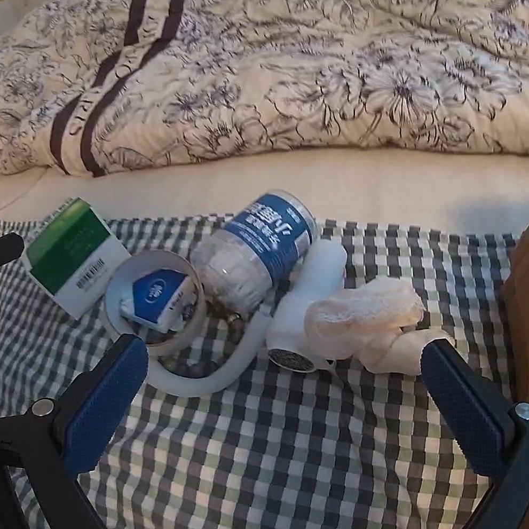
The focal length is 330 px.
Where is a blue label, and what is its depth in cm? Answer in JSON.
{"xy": [269, 225], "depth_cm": 23.3}
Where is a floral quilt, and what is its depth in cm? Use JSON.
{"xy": [172, 59], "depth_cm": 50.5}
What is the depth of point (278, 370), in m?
0.219
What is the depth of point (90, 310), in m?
0.276
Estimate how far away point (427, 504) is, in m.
0.136
